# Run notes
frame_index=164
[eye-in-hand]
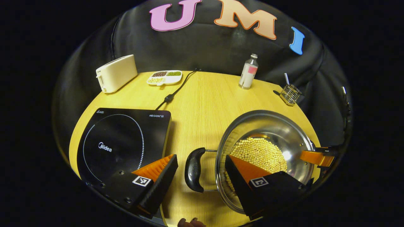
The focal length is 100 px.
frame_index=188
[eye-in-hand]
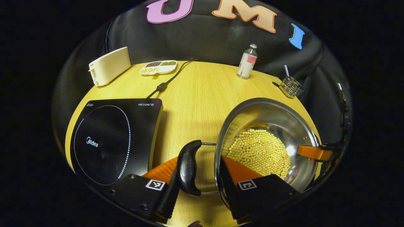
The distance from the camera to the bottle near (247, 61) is 31.3 cm.
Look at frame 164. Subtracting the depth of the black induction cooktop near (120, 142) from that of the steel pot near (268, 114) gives 4.9 cm.
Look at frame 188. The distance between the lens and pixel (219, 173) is 9.5 cm.
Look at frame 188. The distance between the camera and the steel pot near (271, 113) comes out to 18.3 cm.
